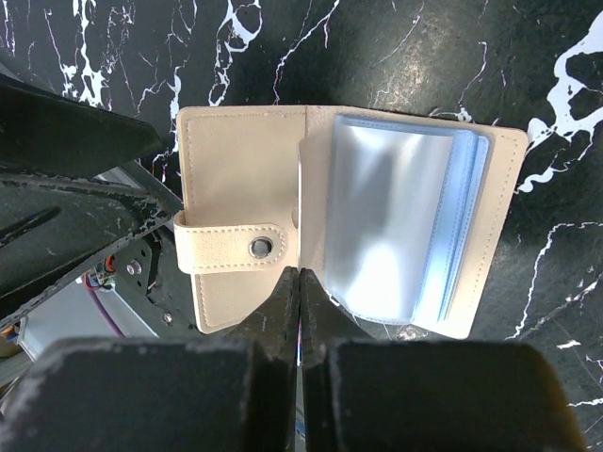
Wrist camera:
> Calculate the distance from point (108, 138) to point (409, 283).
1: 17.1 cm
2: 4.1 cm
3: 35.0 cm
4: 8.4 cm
1: 17.1 cm
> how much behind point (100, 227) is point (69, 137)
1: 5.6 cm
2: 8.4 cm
1: 5.6 cm
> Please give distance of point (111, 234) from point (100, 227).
0.5 cm
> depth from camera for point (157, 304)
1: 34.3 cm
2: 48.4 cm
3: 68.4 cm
1: 34.3 cm
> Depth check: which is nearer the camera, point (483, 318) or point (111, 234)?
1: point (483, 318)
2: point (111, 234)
2: point (111, 234)
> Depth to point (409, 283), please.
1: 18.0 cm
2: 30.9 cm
1: 18.0 cm
